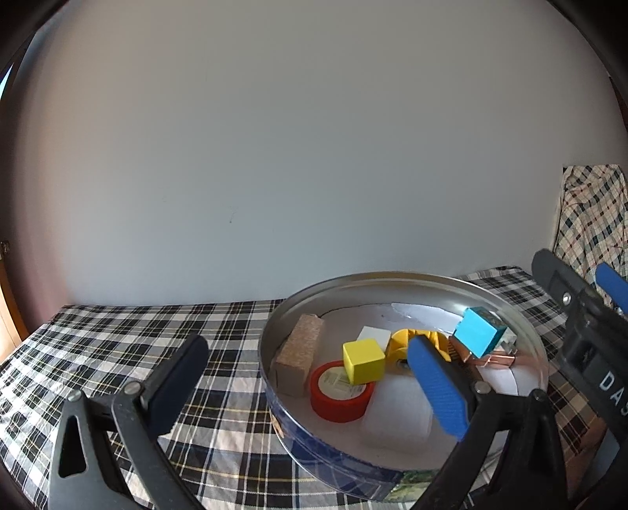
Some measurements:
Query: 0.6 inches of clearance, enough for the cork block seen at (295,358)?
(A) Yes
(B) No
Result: (B) No
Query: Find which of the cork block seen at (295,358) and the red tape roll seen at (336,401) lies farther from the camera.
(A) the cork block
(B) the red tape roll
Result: (A) the cork block
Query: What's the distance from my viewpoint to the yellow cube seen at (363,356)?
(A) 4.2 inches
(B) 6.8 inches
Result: (B) 6.8 inches
